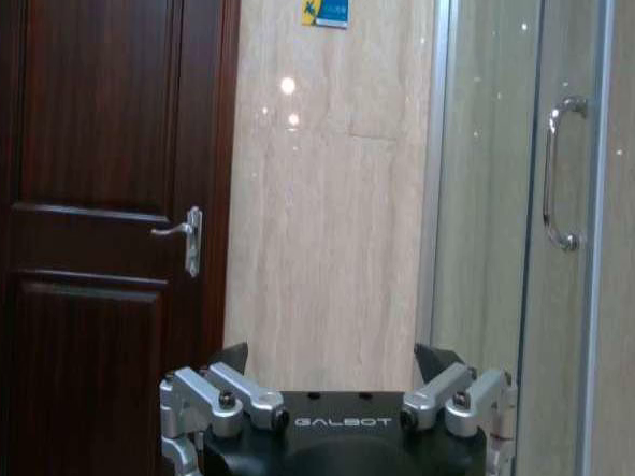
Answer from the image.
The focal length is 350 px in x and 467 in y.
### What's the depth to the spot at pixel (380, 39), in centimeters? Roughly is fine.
~96 cm

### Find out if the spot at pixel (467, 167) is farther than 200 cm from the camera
no

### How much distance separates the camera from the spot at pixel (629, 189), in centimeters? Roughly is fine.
~102 cm

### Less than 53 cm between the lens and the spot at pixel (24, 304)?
no

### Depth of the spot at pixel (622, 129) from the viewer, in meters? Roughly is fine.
~1.02 m

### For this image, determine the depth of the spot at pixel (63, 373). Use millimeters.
~1001 mm

